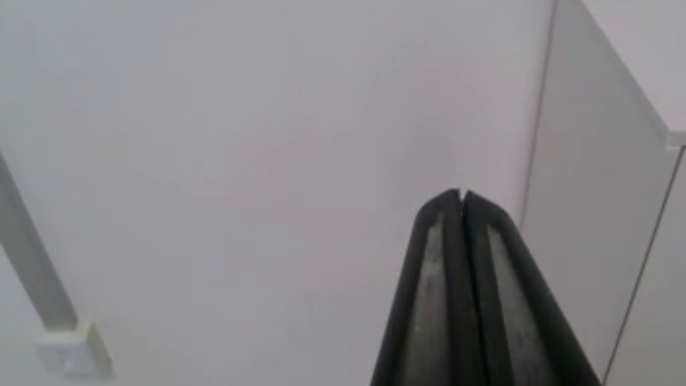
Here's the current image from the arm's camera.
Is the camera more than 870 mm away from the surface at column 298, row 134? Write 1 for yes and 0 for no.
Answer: 0
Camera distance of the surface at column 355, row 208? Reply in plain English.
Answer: Relative to the camera, the surface at column 355, row 208 sits at a depth of 678 mm.
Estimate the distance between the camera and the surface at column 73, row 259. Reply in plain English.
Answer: Along the camera's viewing axis, the surface at column 73, row 259 is 735 mm out.
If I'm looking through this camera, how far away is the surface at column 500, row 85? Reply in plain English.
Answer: Looking through the camera, the surface at column 500, row 85 is about 584 mm away.
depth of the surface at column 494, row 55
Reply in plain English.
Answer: Relative to the camera, the surface at column 494, row 55 sits at a depth of 567 mm.
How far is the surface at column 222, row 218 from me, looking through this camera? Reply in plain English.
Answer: The z-distance from the camera to the surface at column 222, row 218 is 691 mm.
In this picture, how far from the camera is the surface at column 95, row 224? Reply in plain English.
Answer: The surface at column 95, row 224 sits 703 mm from the camera.
